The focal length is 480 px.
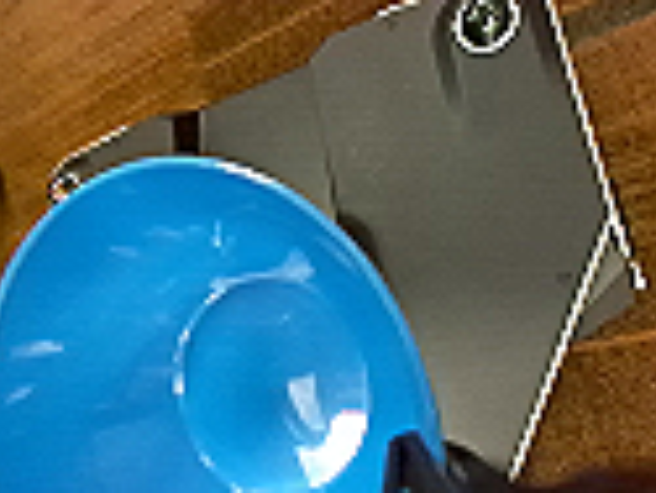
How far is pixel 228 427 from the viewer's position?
194mm

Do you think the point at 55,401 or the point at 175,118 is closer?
the point at 55,401

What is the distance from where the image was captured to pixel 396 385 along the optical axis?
0.523ft

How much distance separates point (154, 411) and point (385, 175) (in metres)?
0.31

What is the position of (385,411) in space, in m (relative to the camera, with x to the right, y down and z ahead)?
(0.021, 0.058, 0.166)

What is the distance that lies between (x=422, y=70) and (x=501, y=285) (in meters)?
0.21

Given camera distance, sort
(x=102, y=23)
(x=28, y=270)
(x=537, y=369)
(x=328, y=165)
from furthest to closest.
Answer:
(x=102, y=23), (x=328, y=165), (x=537, y=369), (x=28, y=270)

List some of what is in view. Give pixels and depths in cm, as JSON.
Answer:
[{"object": "bright blue bowl", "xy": [175, 348], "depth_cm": 20.0}]

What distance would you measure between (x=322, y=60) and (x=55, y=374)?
16.01 inches

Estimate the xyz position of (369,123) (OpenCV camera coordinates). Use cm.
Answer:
(4.1, -12.1, 46.1)

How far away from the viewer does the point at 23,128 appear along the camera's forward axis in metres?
0.96

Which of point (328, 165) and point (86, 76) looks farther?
point (86, 76)

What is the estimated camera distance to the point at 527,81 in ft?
1.31

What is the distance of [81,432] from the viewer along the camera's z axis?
7.08 inches

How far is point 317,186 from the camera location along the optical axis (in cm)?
51.5

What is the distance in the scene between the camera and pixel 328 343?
0.18 meters

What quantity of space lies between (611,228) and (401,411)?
0.944 feet

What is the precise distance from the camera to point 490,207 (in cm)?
40.1
